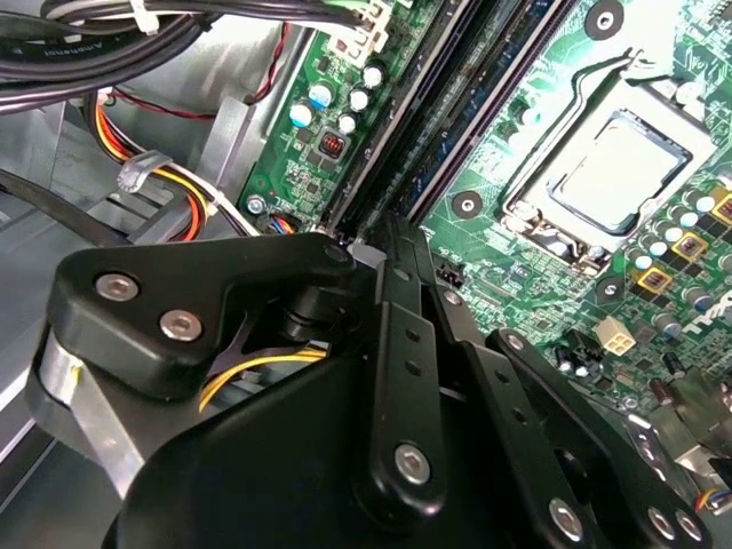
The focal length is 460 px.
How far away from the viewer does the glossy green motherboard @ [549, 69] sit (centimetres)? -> Its depth is about 15.3cm.
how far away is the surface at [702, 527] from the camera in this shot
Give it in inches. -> Estimated at 3.3in.
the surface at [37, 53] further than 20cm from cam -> Nope
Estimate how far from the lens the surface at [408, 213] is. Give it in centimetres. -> It's roughly 17.3cm from the lens.
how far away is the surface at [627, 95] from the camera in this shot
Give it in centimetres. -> Its depth is about 15.1cm.
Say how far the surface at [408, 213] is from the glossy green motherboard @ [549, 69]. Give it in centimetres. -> Somewhere around 6.9cm.
